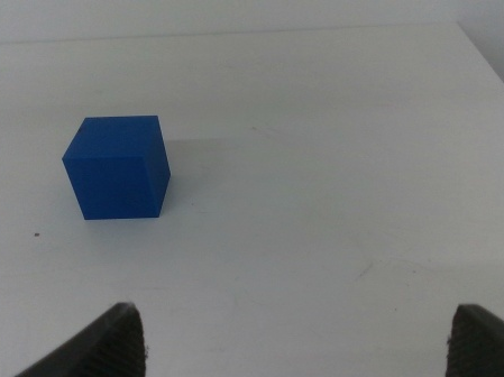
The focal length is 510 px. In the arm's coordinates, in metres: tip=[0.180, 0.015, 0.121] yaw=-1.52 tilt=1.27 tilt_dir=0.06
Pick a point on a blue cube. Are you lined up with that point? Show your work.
Blue cube: pixel (116, 167)
Going straight down, the gripper lands: below the picture
Gap right in the picture ≈ -0.107 m
Gap up in the picture ≈ 0.193 m
Picture right, in the arm's axes = (cos(yaw), sin(yaw)) = (cos(-1.52), sin(-1.52)) = (0.051, -0.999)
Picture up, in the arm's axes = (-sin(yaw), cos(yaw)) = (0.999, 0.051)
Move = gap right × picture right + gap up × picture up = -0.107 × (0.051, -0.999) + 0.193 × (0.999, 0.051) = (0.187, 0.117) m
Target = tip + move = (0.180, 0.015) + (0.187, 0.117) = (0.367, 0.132) m
Length of the move = √(0.187² + 0.117²) = 0.221 m
Lined up (within 0.02 m)? 0.221 ≥ 0.02, so no
